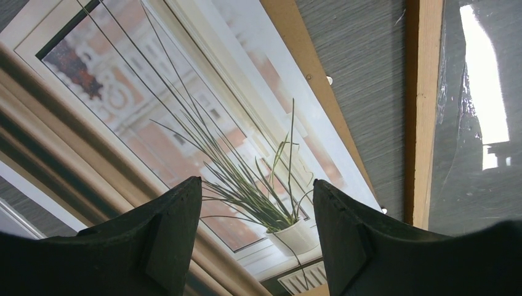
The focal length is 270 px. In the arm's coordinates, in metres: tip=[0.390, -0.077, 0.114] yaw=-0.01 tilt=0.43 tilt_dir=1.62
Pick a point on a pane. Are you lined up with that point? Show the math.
Pane: pixel (84, 61)
Spot straight below the gripper: (260, 125)
Gap right in the picture ≈ -0.140 m
Gap up in the picture ≈ 0.055 m
Picture right, in the arm's axes = (cos(yaw), sin(yaw)) = (cos(-0.01), sin(-0.01)) = (1.000, -0.010)
Picture up, in the arm's axes = (-sin(yaw), cos(yaw)) = (0.010, 1.000)
Move = gap right × picture right + gap up × picture up = -0.140 × (1.000, -0.010) + 0.055 × (0.010, 1.000) = (-0.139, 0.056) m
New position = tip + move = (0.390, -0.077) + (-0.139, 0.056) = (0.251, -0.021) m
Distance to move = √((-0.139)² + 0.056²) = 0.150 m
Lined up (within 0.02 m)? 0.150 ≥ 0.02, so no
